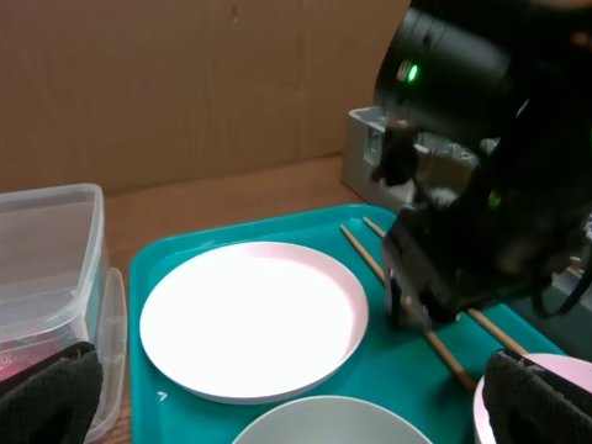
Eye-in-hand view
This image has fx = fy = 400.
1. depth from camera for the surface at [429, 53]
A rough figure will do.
Roughly 0.18 meters from the viewpoint.
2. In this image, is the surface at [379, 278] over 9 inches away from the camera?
Yes
